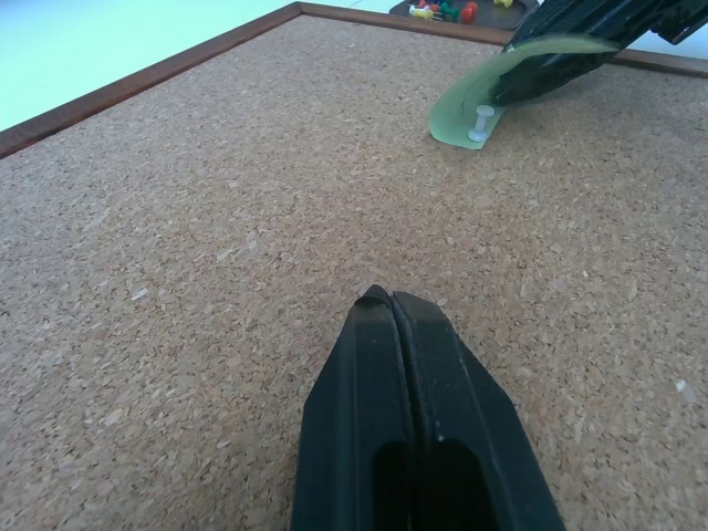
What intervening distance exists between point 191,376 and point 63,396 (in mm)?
29

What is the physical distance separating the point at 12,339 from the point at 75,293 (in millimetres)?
18

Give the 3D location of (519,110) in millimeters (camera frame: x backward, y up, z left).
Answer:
(-188, 69, -72)

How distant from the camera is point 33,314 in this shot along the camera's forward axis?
0.115m

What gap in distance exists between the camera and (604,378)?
9.7 centimetres

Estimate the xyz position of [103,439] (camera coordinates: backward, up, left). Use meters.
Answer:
(-0.091, -0.036, 0.053)

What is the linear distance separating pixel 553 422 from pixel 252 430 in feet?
0.208

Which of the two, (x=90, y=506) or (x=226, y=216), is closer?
(x=90, y=506)

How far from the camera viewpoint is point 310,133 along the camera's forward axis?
178 millimetres

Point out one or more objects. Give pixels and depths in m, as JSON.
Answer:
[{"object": "white pin", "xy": [479, 122], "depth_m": 0.170}]

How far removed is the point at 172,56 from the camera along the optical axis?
0.784ft

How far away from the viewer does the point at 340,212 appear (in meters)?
0.141

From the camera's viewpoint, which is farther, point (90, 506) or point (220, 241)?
point (220, 241)

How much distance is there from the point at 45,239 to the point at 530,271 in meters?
0.149

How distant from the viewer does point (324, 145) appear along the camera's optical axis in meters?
0.172

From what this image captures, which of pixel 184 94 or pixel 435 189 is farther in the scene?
pixel 184 94

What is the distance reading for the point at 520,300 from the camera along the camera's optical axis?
114 mm

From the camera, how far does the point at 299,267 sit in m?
0.125
